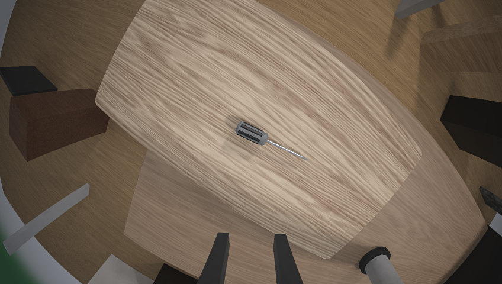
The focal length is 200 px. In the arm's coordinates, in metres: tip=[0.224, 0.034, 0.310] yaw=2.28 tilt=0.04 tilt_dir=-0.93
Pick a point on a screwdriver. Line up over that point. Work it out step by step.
Screwdriver: at (258, 136)
Where the gripper would land: (258, 143)
Error right in the image ≈ -0.001 m
Error up in the image ≈ 0.013 m
Image right, in the arm's axes = (cos(yaw), sin(yaw)) = (cos(2.28), sin(2.28)) = (-0.651, 0.759)
Image up, in the arm's axes = (-sin(yaw), cos(yaw)) = (-0.759, -0.651)
Move = error right × image right + error up × image up = -0.001 × (-0.651, 0.759) + 0.013 × (-0.759, -0.651) = (-0.009, -0.009) m
New position = tip + move = (0.224, 0.034) + (-0.009, -0.009) = (0.215, 0.025) m
Length of the move = √((-0.009)² + (-0.009)²) = 0.013 m
Lined up to begin with (within 0.02 m)? 0.013 < 0.02, so yes
